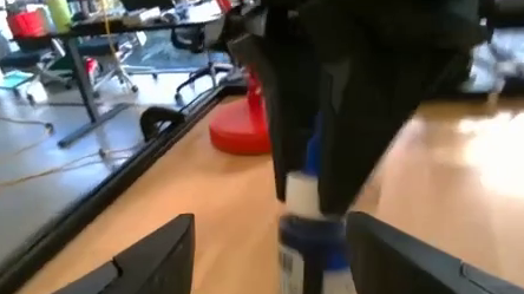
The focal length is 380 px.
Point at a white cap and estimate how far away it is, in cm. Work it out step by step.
Location: (302, 196)
Edge pixels: (305, 175), (305, 217)
Size in the image = 217 - 175 = 42 px
True size ≈ 1.7 cm
Distance from the camera = focal length · true size / size in the image = 380 · 1.7 / 42 = 15.4 cm
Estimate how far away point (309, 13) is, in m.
0.13
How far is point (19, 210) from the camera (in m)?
2.24
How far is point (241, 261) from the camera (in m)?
0.34
